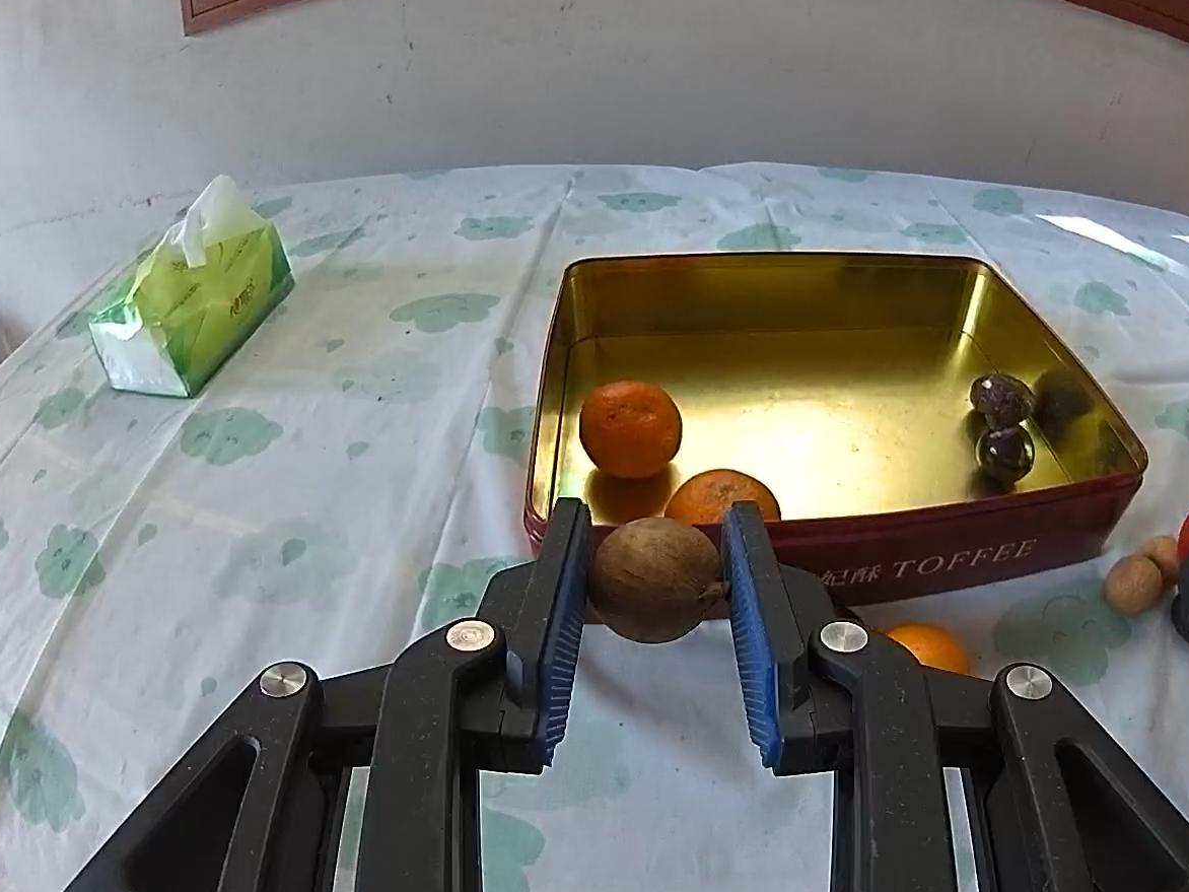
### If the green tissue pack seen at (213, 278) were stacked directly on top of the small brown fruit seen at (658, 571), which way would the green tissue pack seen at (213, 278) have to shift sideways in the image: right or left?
Right.

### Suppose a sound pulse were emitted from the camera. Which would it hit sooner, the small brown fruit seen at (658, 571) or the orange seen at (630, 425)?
The small brown fruit.

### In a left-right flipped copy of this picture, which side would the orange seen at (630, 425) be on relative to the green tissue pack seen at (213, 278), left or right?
Left.

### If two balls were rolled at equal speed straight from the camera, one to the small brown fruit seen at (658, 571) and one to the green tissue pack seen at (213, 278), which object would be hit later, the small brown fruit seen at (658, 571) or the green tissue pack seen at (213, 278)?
The green tissue pack.

